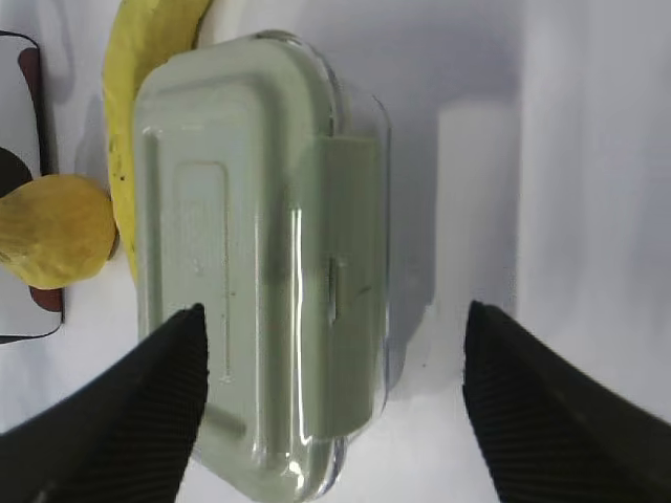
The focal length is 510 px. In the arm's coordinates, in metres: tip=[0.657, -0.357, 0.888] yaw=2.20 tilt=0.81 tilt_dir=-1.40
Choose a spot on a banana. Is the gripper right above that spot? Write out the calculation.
Banana: at (152, 30)
Spot straight below the gripper: (470, 293)
Gap right in the picture ≈ -0.156 m
Gap up in the picture ≈ 0.109 m
Picture right, in the arm's axes = (cos(yaw), sin(yaw)) = (cos(2.20), sin(2.20)) = (-0.589, 0.808)
Picture up, in the arm's axes = (-sin(yaw), cos(yaw)) = (-0.808, -0.589)
Move = gap right × picture right + gap up × picture up = -0.156 × (-0.589, 0.808) + 0.109 × (-0.808, -0.589) = (0.004, -0.190) m
Target = tip + move = (0.657, -0.357) + (0.004, -0.190) = (0.661, -0.547) m
Distance to move = √(0.004² + (-0.190)²) = 0.190 m
Lined up (within 0.02 m)? 0.190 ≥ 0.02, so no
